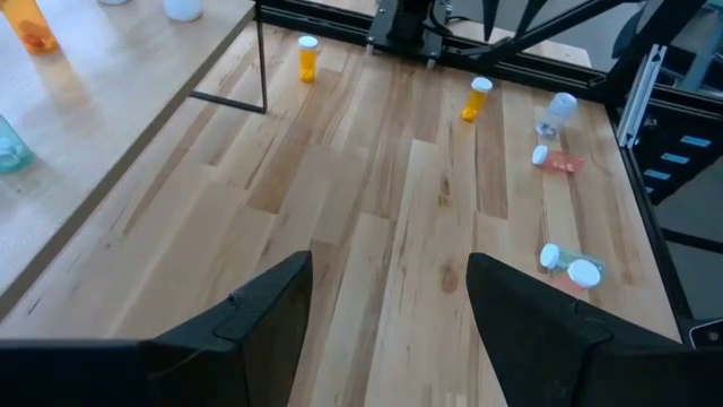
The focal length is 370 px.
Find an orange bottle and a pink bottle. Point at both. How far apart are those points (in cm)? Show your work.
Orange bottle: at (36, 45), depth ≈ 29.0 cm
Pink bottle: at (554, 159), depth ≈ 51.2 cm
Gap across the image ≈ 53.3 cm
Depth gap = 51.2 - 29.0 = 22.2 cm
Distance = sqrt(gap across the image^2 + depth gap^2) = sqrt(53.3^2 + 22.2^2) = 57.7 cm
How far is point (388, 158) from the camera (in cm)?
47.8
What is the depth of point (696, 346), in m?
0.360
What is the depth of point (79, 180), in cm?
22.7
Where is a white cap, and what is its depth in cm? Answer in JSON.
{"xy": [583, 273], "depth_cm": 34.1}
